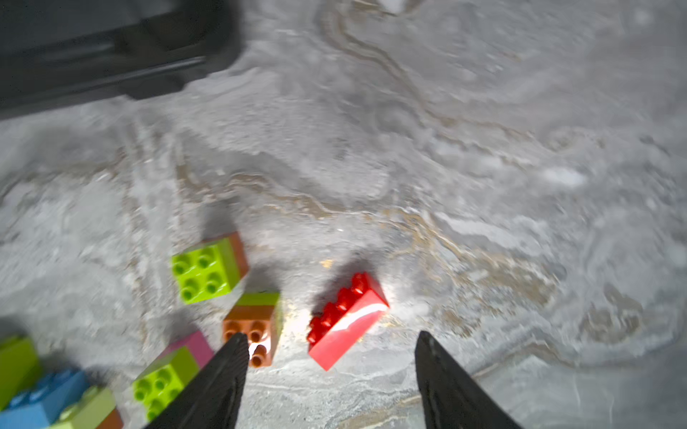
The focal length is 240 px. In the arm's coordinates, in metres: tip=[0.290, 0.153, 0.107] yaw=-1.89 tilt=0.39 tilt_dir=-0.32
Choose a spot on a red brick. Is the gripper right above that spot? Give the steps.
Red brick: at (347, 319)
Going straight down, the gripper lands at: (335, 267)
Error right in the picture ≈ 0.008 m
Error up in the picture ≈ -0.025 m
Picture right, in the arm's axes = (cos(yaw), sin(yaw)) = (cos(-1.89), sin(-1.89)) = (-0.314, -0.949)
Picture up, in the arm's axes = (-sin(yaw), cos(yaw)) = (0.949, -0.314)
Move = error right × picture right + error up × picture up = 0.008 × (-0.314, -0.949) + (-0.025) × (0.949, -0.314) = (-0.026, 0.000) m
New position = tip + move = (0.290, 0.153) + (-0.026, 0.000) = (0.264, 0.153) m
Distance to move = √((-0.026)² + 0.000²) = 0.026 m
Lined up (within 0.02 m)? 0.026 ≥ 0.02, so no
